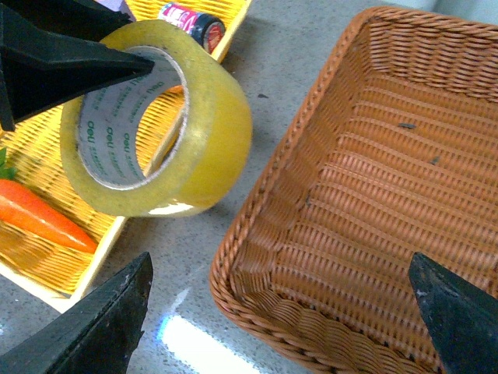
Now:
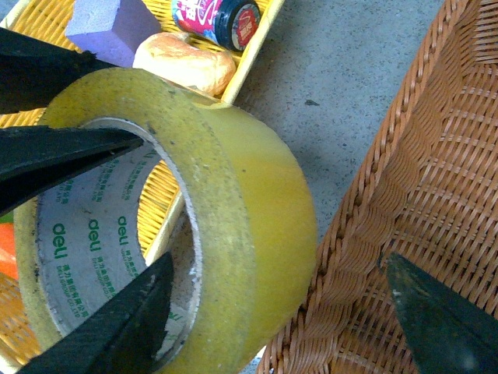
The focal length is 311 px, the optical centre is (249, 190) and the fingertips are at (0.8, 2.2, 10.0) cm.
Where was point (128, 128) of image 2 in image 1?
[149, 52]
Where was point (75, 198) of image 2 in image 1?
[102, 108]
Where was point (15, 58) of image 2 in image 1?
[91, 10]
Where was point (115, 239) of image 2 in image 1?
[122, 146]
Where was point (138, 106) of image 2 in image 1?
[157, 37]
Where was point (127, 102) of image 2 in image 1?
[150, 36]
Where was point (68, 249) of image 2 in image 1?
[95, 139]
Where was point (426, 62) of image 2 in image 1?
[334, 62]
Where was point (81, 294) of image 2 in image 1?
[102, 165]
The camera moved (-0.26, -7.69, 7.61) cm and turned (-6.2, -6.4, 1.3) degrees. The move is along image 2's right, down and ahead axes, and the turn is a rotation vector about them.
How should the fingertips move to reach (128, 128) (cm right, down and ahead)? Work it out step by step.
Same point in image 1: (149, 52)
Lens distortion: small
With the camera's turn undone = (149, 52) rotated by (6.2, 6.4, -1.3) degrees = (178, 17)
Disparity in y = 17 - 128 = -111 px
Pixels from centre = 17 - 190 = -173 px
Depth = (focal length * move down - pixels from centre * move ahead) / disparity = (311 * (-7.69) - (-173) * 7.61) / (-111) = (-2391.59 - (-1316.53)) / (-111) = -1075.06 / (-111) = 9.7 cm
Right of the camera = (x - centre x) * depth / focal length = (128 - 249) * 9.7 / 311 = -3.8 cm
Down from the camera = (y - centre y) * depth / focal length = (128 - 190) * 9.7 / 311 = -1.9 cm
From the fingertips = (right, down, depth) - fingertips = (-3.8, -1.9, 9.7) - (0.8, 2.2, 10.0) = (-4.6, -4.1, -0.3) cm
Is that point where the fingertips would close? no
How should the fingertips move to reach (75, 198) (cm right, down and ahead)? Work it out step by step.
Same point in image 1: (102, 108)
Lens distortion: small
With the camera's turn undone = (102, 108) rotated by (6.2, 6.4, -1.3) degrees = (136, 78)
Disparity in y = 78 - 198 = -120 px
Pixels from centre = 78 - 190 = -112 px
Depth = (focal length * move down - pixels from centre * move ahead) / disparity = (311 * (-7.69) - (-112) * 7.61) / (-120) = (-2391.59 - (-852.32)) / (-120) = -1539.27 / (-120) = 12.8 cm
Right of the camera = (x - centre x) * depth / focal length = (75 - 249) * 12.8 / 311 = -7.2 cm
Down from the camera = (y - centre y) * depth / focal length = (198 - 190) * 12.8 / 311 = 0.3 cm
From the fingertips = (right, down, depth) - fingertips = (-7.2, 0.3, 12.8) - (0.8, 2.2, 10.0) = (-8.0, -1.9, 2.8) cm
Is that point where the fingertips would close? no
